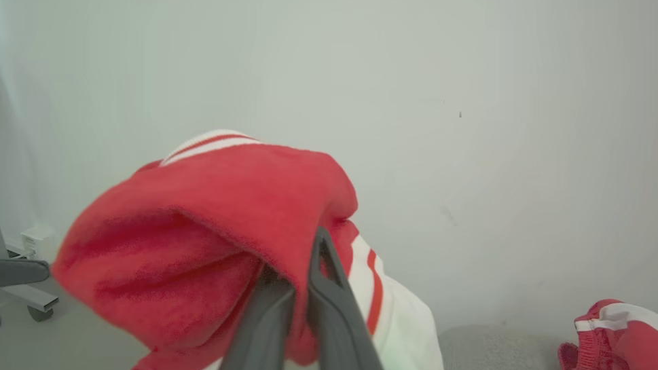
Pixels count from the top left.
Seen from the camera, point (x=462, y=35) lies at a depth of 48.8 centimeters.
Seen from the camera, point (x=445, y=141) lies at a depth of 52.9 centimeters.
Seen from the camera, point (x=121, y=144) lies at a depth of 71.6 centimeters.
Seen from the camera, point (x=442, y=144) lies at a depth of 53.1 centimeters.
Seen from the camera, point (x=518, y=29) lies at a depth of 46.8 centimeters.
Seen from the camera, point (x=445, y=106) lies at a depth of 51.7 centimeters.
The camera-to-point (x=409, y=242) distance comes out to 58.8 centimeters.
